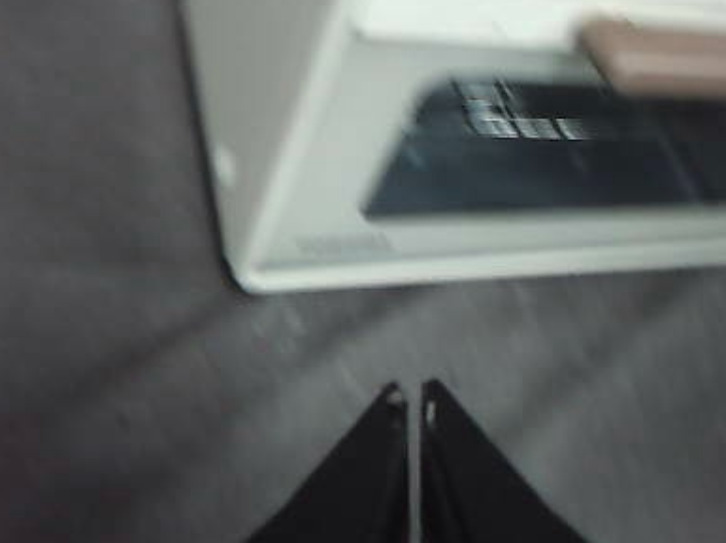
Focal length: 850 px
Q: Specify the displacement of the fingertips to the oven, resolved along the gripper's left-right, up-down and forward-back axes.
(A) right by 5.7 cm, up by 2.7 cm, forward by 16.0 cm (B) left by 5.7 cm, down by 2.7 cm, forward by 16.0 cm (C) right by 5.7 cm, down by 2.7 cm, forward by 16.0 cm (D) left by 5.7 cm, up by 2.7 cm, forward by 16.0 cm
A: (A)
